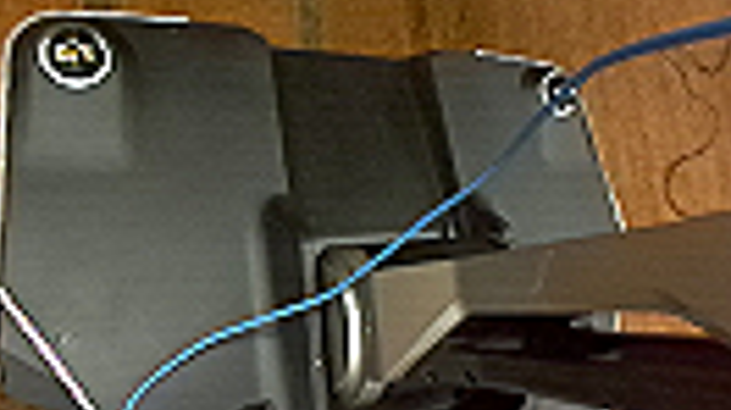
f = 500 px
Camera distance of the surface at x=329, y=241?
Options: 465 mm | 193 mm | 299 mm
465 mm
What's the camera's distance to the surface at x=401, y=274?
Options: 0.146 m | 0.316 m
0.316 m
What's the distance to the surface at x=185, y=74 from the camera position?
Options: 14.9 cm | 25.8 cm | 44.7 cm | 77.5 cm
44.7 cm
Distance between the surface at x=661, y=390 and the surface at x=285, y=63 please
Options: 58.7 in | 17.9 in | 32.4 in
17.9 in
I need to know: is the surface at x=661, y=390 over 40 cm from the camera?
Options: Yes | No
No
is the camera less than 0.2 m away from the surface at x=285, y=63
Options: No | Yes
No
